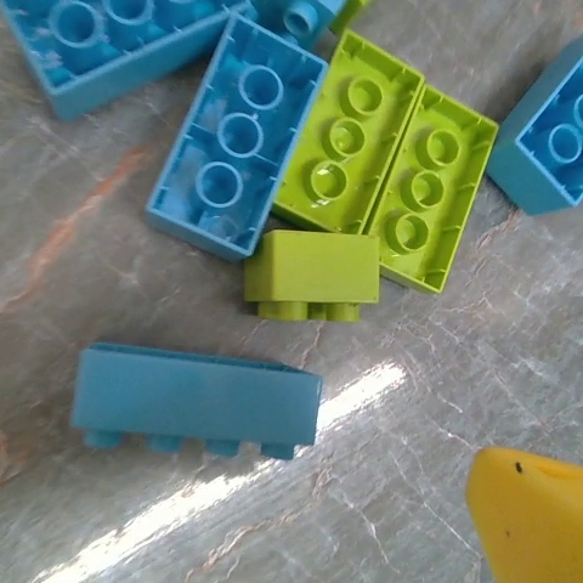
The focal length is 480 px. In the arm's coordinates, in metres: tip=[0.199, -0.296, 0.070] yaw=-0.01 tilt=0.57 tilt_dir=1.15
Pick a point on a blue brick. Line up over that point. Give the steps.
Blue brick: pixel (196, 396)
Where the gripper would land: (203, 436)
Offset right in the picture: about -0.002 m
Offset up in the picture: about 0.010 m
Picture right, in the arm's axes = (cos(yaw), sin(yaw)) = (cos(-0.01), sin(-0.01)) = (1.000, -0.010)
Picture up, in the arm's axes = (-sin(yaw), cos(yaw)) = (0.010, 1.000)
Move = offset right * picture right + offset up * picture up = -0.002 * (1.000, -0.010) + 0.010 * (0.010, 1.000) = (-0.002, 0.010) m
Goal = tip + move = (0.199, -0.296) + (-0.002, 0.010) = (0.197, -0.286) m
Length of the move = sqrt((-0.002)^2 + 0.010^2) = 0.010 m
Lined up to begin with (within 0.02 m)? 0.010 < 0.02, so yes
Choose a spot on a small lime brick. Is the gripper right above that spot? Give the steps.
Small lime brick: pixel (311, 275)
Where the gripper would land: (203, 436)
Offset right in the picture: about 0.031 m
Offset up in the picture: about 0.041 m
Picture right, in the arm's axes = (cos(yaw), sin(yaw)) = (cos(-0.01), sin(-0.01)) = (1.000, -0.010)
Picture up, in the arm's axes = (-sin(yaw), cos(yaw)) = (0.010, 1.000)
Move = offset right * picture right + offset up * picture up = 0.031 * (1.000, -0.010) + 0.041 * (0.010, 1.000) = (0.031, 0.041) m
Goal = tip + move = (0.199, -0.296) + (0.031, 0.041) = (0.230, -0.255) m
Length of the move = sqrt(0.031^2 + 0.041^2) = 0.051 m
Lined up (within 0.02 m)? 0.051 >= 0.02, so no
